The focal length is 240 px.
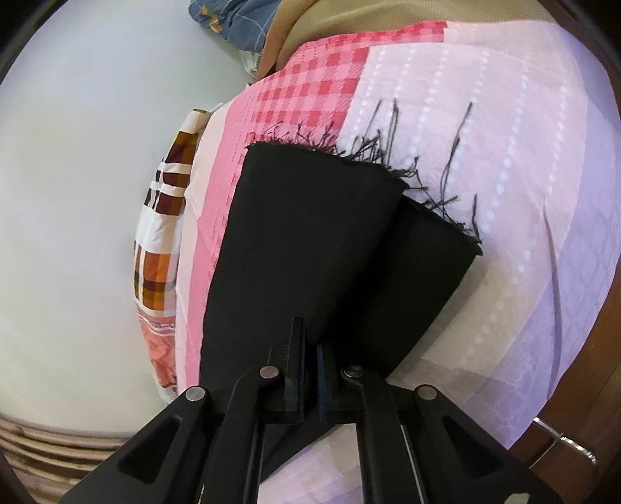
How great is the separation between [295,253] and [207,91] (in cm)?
67.8

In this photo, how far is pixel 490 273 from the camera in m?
0.07

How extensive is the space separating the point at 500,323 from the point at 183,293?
57.0 centimetres

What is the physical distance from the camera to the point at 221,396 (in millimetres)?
70

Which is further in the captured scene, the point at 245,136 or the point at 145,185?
the point at 145,185

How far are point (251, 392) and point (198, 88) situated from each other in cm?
75.0

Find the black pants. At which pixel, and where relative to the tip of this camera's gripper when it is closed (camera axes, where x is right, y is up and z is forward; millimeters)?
(318,240), offset (4, 49, 0)

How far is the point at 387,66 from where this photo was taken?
0.10 m

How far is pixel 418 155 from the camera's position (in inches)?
3.68

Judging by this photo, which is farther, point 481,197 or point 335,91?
point 335,91

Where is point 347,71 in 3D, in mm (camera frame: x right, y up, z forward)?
(26, 132, 124)

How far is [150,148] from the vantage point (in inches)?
19.97

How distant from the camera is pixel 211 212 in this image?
12.89 inches

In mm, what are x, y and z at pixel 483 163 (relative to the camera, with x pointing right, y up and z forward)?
(71, 41, 73)

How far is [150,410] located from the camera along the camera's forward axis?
0.88m

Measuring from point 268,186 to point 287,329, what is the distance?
10.1 centimetres

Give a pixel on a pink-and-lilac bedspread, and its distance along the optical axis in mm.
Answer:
[484, 163], 72 mm

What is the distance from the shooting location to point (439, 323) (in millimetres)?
91

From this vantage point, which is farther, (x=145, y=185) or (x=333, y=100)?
(x=145, y=185)
